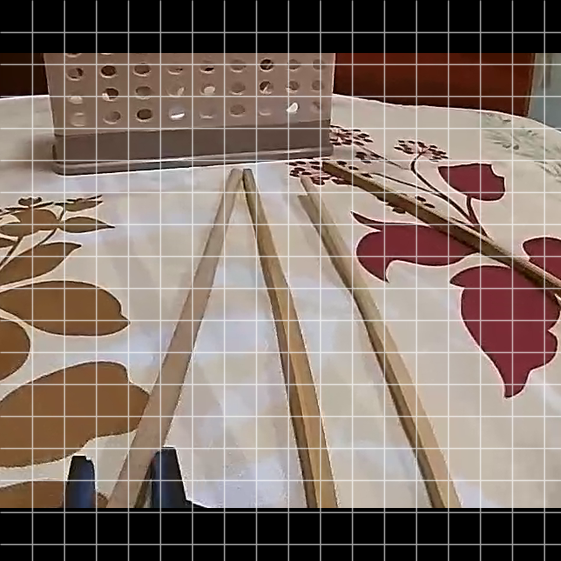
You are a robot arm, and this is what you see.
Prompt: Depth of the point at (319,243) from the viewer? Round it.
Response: 24 centimeters

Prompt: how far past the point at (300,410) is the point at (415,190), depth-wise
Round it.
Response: 17 centimeters

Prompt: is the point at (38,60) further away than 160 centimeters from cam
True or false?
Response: false

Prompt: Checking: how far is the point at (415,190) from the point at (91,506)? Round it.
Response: 27 centimeters

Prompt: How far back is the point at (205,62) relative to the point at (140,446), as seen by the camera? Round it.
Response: 17 centimeters

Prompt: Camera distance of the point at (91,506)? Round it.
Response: 10 centimeters

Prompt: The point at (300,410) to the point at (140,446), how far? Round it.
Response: 5 centimeters

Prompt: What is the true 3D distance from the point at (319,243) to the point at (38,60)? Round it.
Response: 75 centimeters

